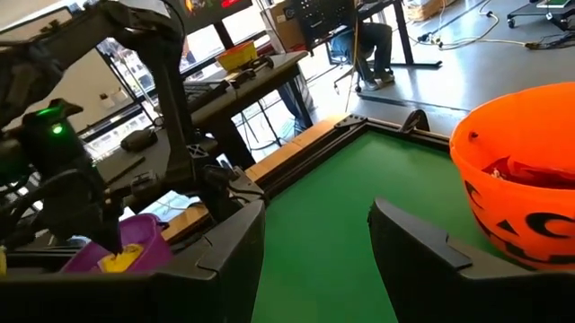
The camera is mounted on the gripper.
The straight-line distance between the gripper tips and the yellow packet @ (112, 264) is 43.0 centimetres.
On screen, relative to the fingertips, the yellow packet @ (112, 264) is lower.
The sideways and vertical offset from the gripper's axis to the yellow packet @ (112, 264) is 27.1 centimetres to the left and 23.0 centimetres down.
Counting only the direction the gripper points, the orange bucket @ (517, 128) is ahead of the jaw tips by 23.4 centimetres.
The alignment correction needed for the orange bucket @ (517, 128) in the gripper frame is 25.3 centimetres to the right and 2.7 centimetres down.
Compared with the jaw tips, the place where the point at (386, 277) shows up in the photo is lower.
